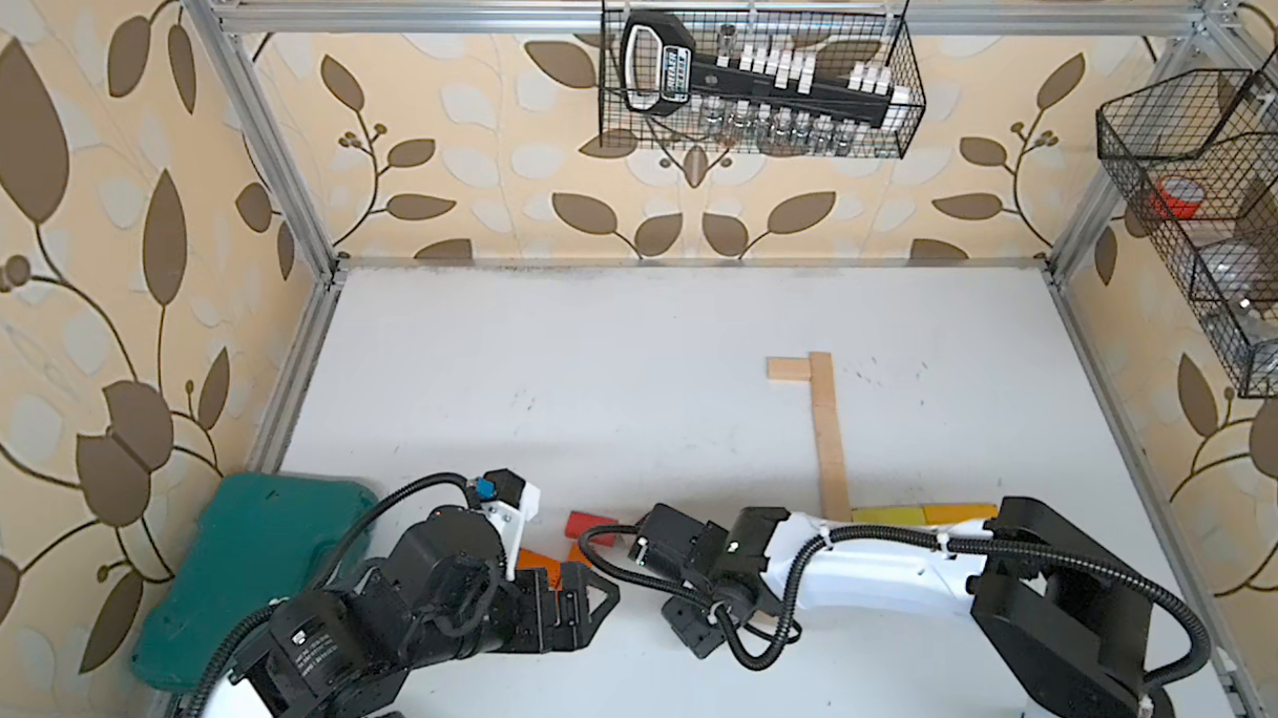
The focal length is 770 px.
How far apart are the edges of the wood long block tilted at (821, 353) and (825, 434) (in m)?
0.12
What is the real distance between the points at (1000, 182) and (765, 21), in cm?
46.3
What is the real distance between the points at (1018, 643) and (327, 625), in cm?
42.6
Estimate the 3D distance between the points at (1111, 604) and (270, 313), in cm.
102.3
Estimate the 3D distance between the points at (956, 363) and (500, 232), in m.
0.71
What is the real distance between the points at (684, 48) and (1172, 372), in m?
0.77
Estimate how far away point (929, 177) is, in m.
1.14
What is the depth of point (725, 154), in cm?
111.0
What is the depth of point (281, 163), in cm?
109.9
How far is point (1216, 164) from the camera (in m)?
0.89
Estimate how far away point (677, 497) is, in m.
0.98
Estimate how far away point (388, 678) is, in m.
0.50
